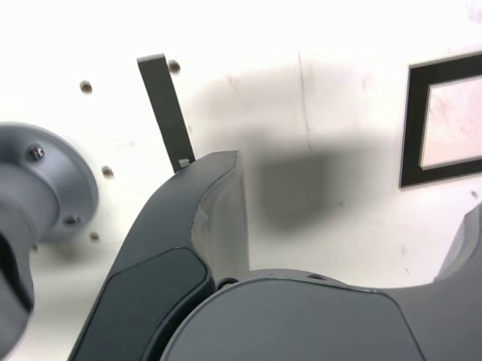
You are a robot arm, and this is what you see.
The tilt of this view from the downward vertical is 28 degrees.
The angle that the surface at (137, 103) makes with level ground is 0 degrees.
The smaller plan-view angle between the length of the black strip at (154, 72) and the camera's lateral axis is 79 degrees.
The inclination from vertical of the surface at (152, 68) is 90 degrees.
